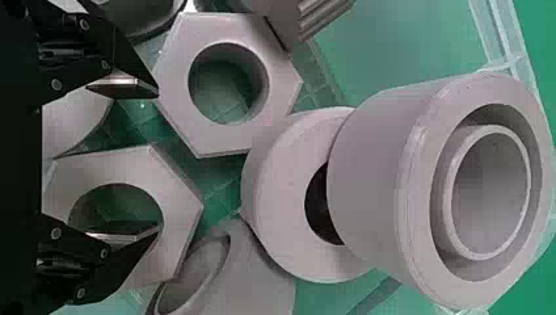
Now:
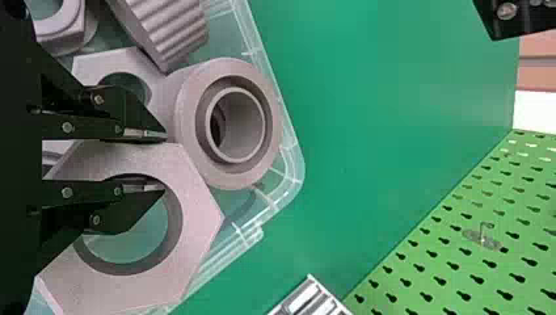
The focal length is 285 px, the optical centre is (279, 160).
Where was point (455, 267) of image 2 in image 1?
out of view
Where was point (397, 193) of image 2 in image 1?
out of view
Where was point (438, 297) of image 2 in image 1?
out of view
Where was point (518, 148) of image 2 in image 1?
out of view
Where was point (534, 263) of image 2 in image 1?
out of view
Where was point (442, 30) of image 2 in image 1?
out of view
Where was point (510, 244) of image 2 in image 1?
out of view
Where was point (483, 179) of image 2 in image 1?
out of view
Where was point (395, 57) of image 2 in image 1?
out of view
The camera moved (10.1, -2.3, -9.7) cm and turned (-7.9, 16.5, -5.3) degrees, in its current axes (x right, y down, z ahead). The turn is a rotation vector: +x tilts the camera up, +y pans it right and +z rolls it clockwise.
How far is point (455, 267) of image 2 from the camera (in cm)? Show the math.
Same point in image 1: out of view, so can't triangulate
Estimated depth: about 63.3 cm
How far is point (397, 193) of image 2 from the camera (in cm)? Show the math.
Same point in image 1: out of view, so can't triangulate
Estimated depth: about 65.9 cm
